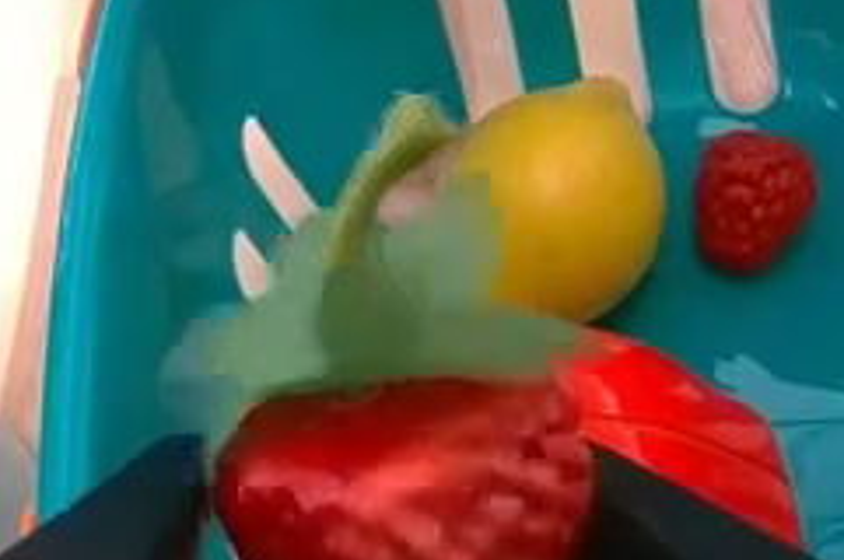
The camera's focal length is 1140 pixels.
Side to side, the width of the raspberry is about 2.2 centimetres.
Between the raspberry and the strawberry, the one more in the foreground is the strawberry.
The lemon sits 20.8 centimetres from the camera.
